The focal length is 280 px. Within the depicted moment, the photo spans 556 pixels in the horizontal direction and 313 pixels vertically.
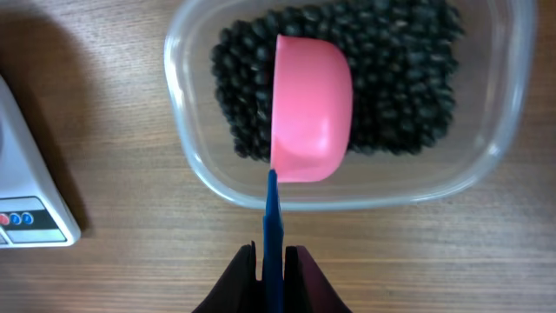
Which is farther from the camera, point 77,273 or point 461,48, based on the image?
point 77,273

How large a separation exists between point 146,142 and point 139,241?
0.361ft

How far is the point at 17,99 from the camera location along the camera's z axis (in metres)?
0.241

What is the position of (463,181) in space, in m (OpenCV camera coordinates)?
(0.093, 0.013, 0.138)

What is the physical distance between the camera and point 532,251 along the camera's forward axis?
0.743 ft

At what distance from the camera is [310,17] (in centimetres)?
15.7

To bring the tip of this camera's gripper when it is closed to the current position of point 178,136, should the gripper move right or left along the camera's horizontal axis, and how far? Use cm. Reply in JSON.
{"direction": "left", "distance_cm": 8.0}

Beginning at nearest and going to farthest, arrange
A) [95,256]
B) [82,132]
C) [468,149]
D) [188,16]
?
[188,16]
[468,149]
[82,132]
[95,256]

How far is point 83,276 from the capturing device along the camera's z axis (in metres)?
0.313

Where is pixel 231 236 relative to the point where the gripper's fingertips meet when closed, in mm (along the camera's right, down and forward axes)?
(-41, 40, 169)

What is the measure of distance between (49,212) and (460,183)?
32.4 centimetres

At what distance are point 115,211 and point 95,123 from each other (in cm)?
8.9

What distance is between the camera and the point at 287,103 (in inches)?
5.75

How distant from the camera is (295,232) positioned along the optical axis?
252 mm

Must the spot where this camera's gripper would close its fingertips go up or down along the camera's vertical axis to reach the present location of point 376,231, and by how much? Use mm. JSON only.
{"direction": "down", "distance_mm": 30}

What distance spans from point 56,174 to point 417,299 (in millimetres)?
361

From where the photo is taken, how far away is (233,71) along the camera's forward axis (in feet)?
0.552

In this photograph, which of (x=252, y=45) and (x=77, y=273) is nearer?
(x=252, y=45)

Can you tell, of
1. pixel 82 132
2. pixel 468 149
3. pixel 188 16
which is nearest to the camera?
pixel 188 16

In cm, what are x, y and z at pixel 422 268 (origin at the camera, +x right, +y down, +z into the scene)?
(13.0, 9.9, 24.7)

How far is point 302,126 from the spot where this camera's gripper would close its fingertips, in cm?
7.4

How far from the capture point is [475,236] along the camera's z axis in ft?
0.751

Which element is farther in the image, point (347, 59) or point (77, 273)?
point (77, 273)

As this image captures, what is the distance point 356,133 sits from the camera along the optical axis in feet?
0.591

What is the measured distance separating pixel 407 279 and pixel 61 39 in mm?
353

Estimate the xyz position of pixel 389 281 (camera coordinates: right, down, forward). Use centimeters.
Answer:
(10.5, 11.5, 25.8)

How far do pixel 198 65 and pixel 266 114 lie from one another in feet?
0.159
